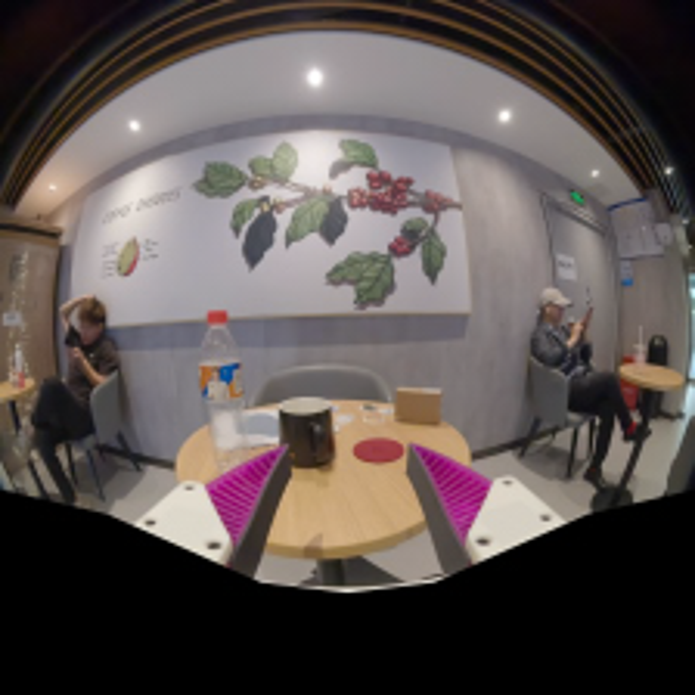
Checking: how far is the spot at (x=451, y=203) from my camera right now?
Answer:
The depth is 149.7 centimeters.
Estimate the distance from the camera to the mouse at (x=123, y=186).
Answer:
I can't see the mouse here.
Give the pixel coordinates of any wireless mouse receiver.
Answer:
I'd need a view that shows the wireless mouse receiver, and this one doesn't.
Locate the dark cup and estimate the distance from the camera (centimetres).
Answer:
(x=308, y=439), 39.4 centimeters
Could you estimate how far the flat red round coaster is from the camera?
Answer:
It's about 45.0 centimeters away.
Give a pixel on a grey chair, and its distance along the optical axis in centimetres.
Answer:
(x=324, y=389), 137.3 centimeters
Next, the distance between the spot at (x=435, y=290) and the spot at (x=234, y=454).
Answer:
They're about 145.7 centimeters apart.
Depth to the round wooden table at (x=342, y=513), please.
Answer:
28.4 centimeters, roughly.
